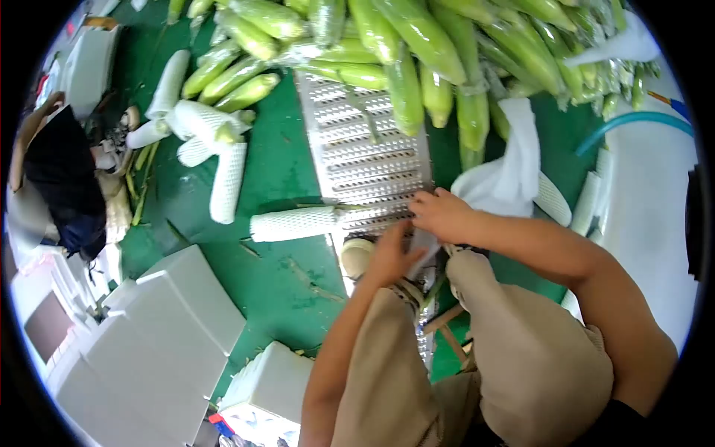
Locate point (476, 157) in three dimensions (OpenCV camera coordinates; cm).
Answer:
(25.0, -13.6, 40.9)

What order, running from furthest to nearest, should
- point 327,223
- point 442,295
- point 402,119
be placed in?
point 442,295, point 327,223, point 402,119

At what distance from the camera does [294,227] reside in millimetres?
496

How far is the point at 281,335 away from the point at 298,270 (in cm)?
33.5

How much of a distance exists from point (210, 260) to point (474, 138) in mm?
792

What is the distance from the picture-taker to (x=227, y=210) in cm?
50.2

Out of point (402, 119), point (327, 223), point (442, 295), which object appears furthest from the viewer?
point (442, 295)

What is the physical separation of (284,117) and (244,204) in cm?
25.2

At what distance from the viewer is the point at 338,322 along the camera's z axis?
0.375 m

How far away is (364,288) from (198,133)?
1.571 feet

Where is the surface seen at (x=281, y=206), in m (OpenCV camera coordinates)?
(-0.180, -0.042, 0.541)

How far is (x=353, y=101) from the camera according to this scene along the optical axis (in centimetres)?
42.9

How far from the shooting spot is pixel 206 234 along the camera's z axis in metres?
0.596

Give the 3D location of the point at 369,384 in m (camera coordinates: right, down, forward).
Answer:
(0.019, 0.207, 0.243)

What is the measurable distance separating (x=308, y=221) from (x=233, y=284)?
41.2 centimetres

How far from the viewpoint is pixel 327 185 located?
51.2 centimetres

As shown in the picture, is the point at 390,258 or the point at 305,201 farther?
the point at 305,201

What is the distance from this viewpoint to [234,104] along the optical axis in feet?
1.306

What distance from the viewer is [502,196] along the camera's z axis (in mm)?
394

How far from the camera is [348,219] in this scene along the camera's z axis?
0.528 metres

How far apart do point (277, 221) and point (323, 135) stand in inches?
8.47

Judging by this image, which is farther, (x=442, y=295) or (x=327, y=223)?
(x=442, y=295)
